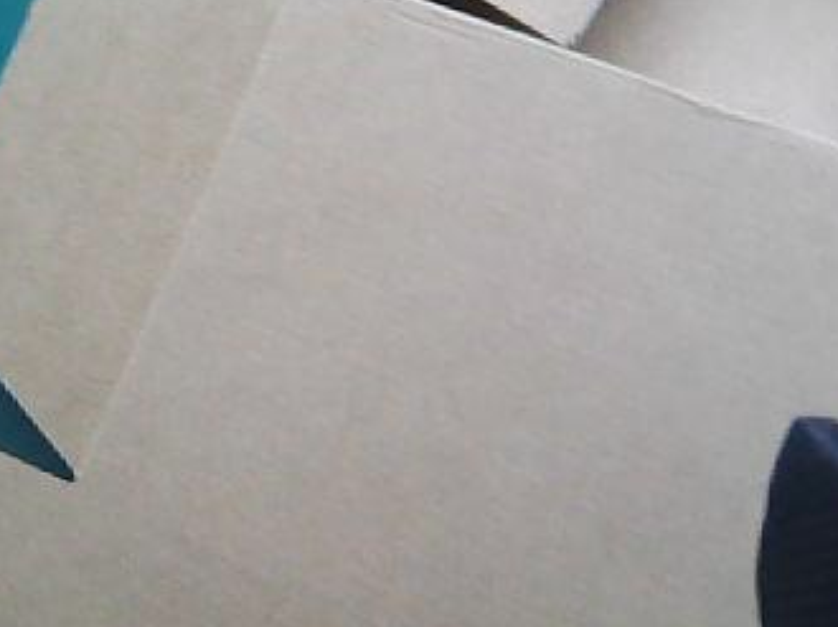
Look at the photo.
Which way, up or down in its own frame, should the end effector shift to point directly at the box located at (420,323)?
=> Down.
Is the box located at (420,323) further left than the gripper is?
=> No.
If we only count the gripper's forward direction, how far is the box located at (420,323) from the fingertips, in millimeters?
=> 237 millimeters.
